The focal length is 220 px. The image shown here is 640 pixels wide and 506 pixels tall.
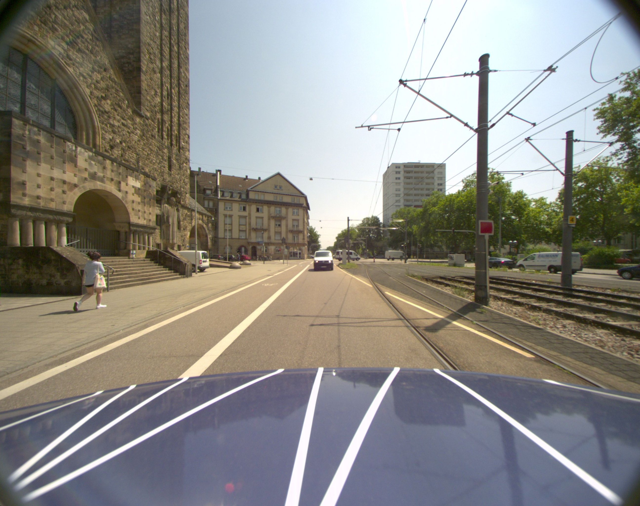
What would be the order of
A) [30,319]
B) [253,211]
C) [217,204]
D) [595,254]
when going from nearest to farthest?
[30,319] < [595,254] < [217,204] < [253,211]

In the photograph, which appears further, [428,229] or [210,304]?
[428,229]

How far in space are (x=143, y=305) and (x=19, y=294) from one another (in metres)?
5.31

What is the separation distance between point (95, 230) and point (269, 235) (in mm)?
46832

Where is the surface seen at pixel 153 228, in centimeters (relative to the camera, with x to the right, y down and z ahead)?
(-1155, -186, 1549)

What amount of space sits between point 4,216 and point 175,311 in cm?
805

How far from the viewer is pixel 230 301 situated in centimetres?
839

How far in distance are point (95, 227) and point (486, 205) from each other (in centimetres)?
6008

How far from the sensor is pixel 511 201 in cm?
5219

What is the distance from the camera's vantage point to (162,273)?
14.0 m

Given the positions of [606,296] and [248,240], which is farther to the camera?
[248,240]

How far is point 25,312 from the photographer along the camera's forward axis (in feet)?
21.8

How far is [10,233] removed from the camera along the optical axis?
848 centimetres

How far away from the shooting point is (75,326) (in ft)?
17.7

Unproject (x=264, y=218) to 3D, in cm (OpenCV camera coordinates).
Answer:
(-1538, -988, 6066)

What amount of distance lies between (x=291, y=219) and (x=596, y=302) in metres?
60.1

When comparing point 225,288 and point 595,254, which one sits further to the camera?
point 595,254

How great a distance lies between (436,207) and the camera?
52081 millimetres

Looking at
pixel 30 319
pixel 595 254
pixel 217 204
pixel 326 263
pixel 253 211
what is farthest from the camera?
pixel 253 211

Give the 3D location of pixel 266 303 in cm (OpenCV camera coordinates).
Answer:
(-192, 166, 785)

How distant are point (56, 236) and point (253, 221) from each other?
166ft

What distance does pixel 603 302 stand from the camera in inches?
289

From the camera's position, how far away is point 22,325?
17.9 feet
